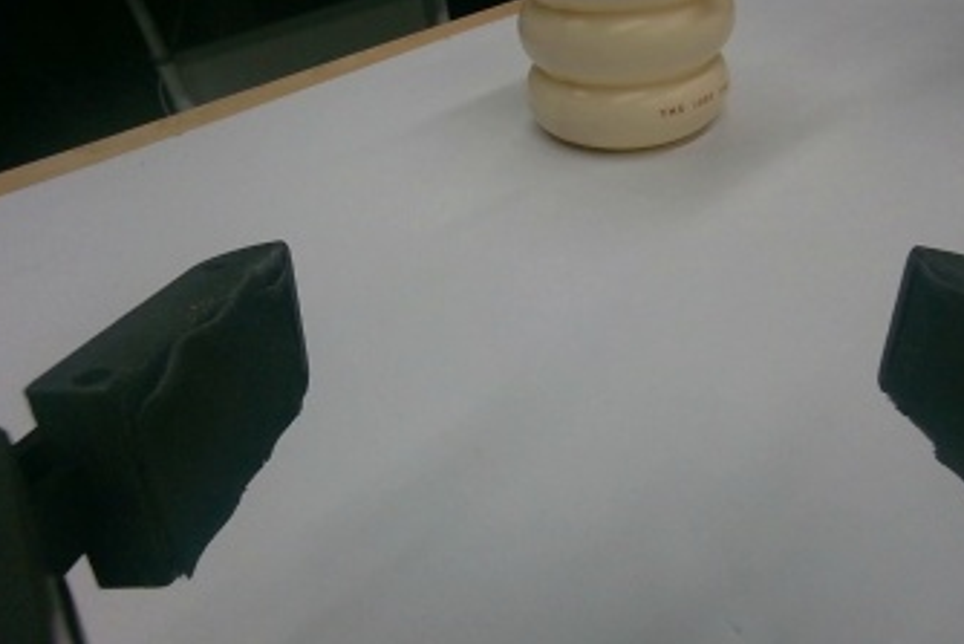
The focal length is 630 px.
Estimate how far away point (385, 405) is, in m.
0.20
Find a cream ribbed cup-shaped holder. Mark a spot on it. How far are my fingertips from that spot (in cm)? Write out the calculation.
Where the fingertips would meet: at (604, 308), depth ≈ 11.2 cm
Cream ribbed cup-shaped holder: at (627, 18), depth ≈ 26.9 cm
Ahead = object depth - fingertip depth = 26.9 - 11.2 = 15.7 cm
Right of the fingertips ≈ 2.4 cm
Down from the fingertips ≈ -12.2 cm
Total distance = √(ahead² + right² + down²) = √(15.7² + 2.4² + (-12.2)²) = 20.0 cm
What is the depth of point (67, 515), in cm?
6.3
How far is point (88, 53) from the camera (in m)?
1.38
